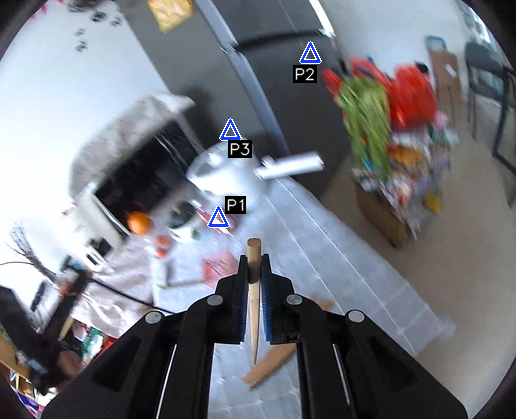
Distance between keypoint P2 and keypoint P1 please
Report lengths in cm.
89.5 centimeters

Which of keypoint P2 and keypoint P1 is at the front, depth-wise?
keypoint P1

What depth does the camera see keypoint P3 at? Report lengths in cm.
84.5 centimeters

